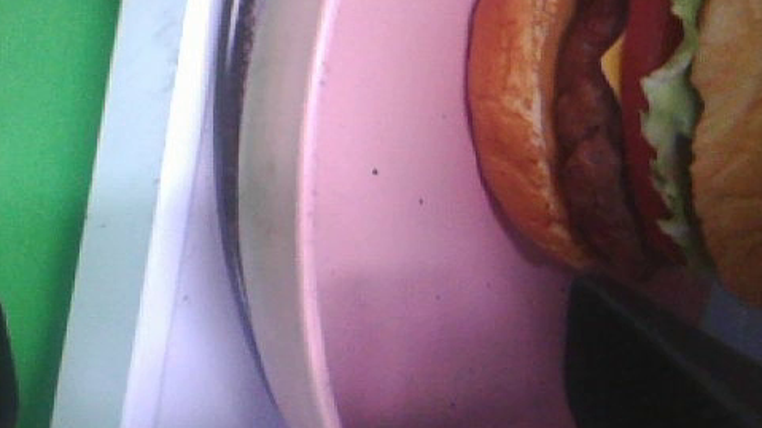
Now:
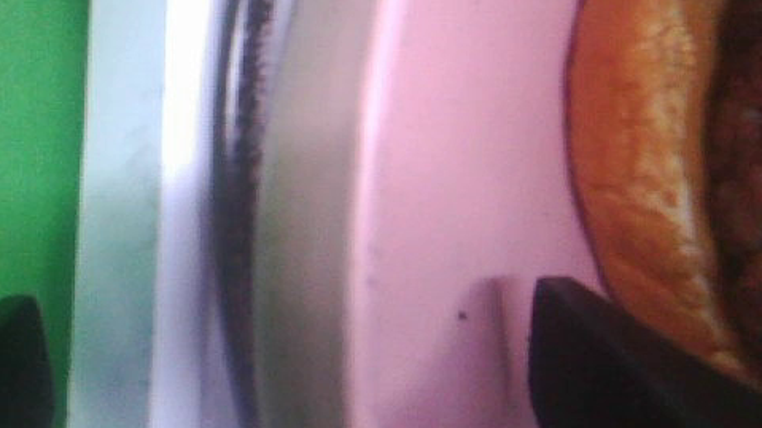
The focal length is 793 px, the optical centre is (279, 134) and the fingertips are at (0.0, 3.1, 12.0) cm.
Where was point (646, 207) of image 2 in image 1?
[511, 110]
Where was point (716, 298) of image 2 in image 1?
[553, 179]
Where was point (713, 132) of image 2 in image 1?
[561, 61]
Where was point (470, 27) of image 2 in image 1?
out of view
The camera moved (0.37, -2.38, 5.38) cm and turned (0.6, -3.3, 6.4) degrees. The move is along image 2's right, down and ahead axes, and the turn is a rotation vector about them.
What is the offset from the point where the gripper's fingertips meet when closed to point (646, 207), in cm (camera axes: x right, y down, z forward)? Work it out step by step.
In image 1: (511, 110)
Lens distortion: small
Corrected for the turn = (511, 110) rotated by (-0.6, 3.3, -6.4) degrees = (558, 89)
Parallax in y = 89 - 207 = -118 px
Pixels from centre = 89 - 134 = -45 px
Depth = (focal length · move down - pixels from centre · move ahead) / parallax = (793 · (-2.38) - (-45) · 5.38) / (-118) = (-1887.34 - (-242.1)) / (-118) = -1645.24 / (-118) = 13.9 cm
Right of the camera = (x - centre x) · depth / focal length = (646 - 279) · 13.9 / 793 = 6.4 cm
Down from the camera = (y - centre y) · depth / focal length = (207 - 134) · 13.9 / 793 = 1.3 cm
From the fingertips = (right, down, depth) - fingertips = (6.4, 1.3, 13.9) - (0.0, 3.1, 12.0) = (6.4, -1.8, 1.9) cm
Is that point where the fingertips would close? no
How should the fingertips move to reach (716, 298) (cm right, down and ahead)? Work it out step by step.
In image 1: (553, 179)
Lens distortion: small
Corrected for the turn = (553, 179) rotated by (-0.6, 3.3, -6.4) degrees = (609, 154)
Parallax in y = 154 - 298 = -144 px
Pixels from centre = 154 - 134 = 20 px
Depth = (focal length · move down - pixels from centre · move ahead) / parallax = (793 · (-2.38) - 20 · 5.38) / (-144) = (-1887.34 - 107.6) / (-144) = -1994.94 / (-144) = 13.9 cm
Right of the camera = (x - centre x) · depth / focal length = (716 - 279) · 13.9 / 793 = 7.7 cm
Down from the camera = (y - centre y) · depth / focal length = (298 - 134) · 13.9 / 793 = 2.9 cm
From the fingertips = (right, down, depth) - fingertips = (7.7, 2.9, 13.9) - (0.0, 3.1, 12.0) = (7.7, -0.2, 1.9) cm
Is that point where the fingertips would close? no
